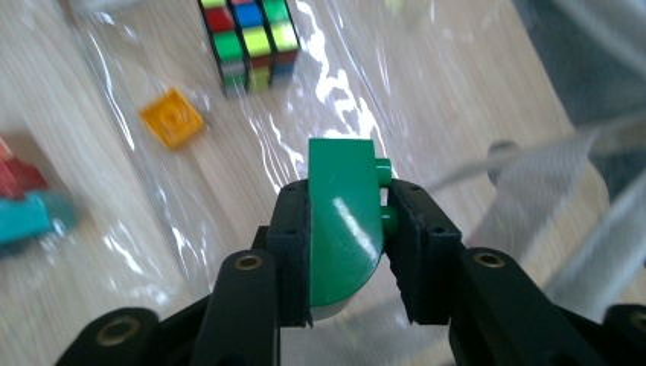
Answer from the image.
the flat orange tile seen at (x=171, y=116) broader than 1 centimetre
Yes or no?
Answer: yes
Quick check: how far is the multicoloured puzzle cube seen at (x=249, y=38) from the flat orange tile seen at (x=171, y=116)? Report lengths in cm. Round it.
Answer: ~8 centimetres
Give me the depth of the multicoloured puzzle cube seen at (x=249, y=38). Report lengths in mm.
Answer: ~210 millimetres
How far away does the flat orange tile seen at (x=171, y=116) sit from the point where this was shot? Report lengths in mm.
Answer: ~233 millimetres
